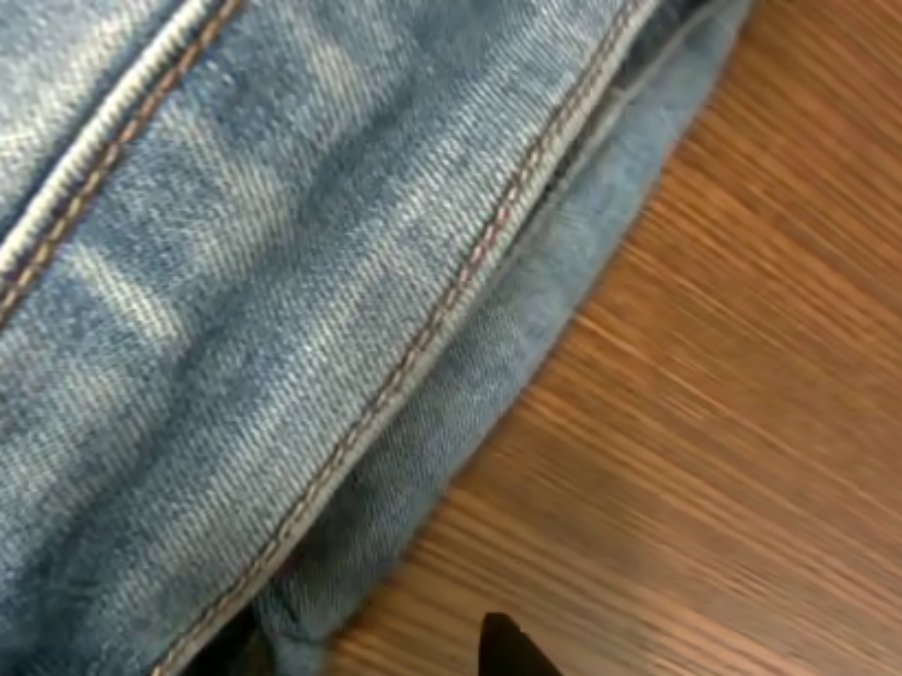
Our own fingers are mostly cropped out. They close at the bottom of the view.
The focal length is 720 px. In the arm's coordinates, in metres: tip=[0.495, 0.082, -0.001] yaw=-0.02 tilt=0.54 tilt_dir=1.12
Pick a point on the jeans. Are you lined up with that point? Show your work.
Jeans: pixel (143, 260)
Spot straight below the gripper: (355, 623)
Offset right in the image ≈ -0.029 m
Offset up in the image ≈ 0.044 m
Image right, in the arm's axes = (cos(yaw), sin(yaw)) = (cos(-0.02), sin(-0.02)) = (1.000, -0.020)
Image up, in the arm's axes = (-sin(yaw), cos(yaw)) = (0.020, 1.000)
Move = offset right × image right + offset up × image up = -0.029 × (1.000, -0.020) + 0.044 × (0.020, 1.000) = (-0.028, 0.045) m
New position = tip + move = (0.495, 0.082) + (-0.028, 0.045) = (0.467, 0.127) m
Distance to move = √((-0.028)² + 0.045²) = 0.053 m
Lined up (within 0.02 m)? 0.053 ≥ 0.02, so no
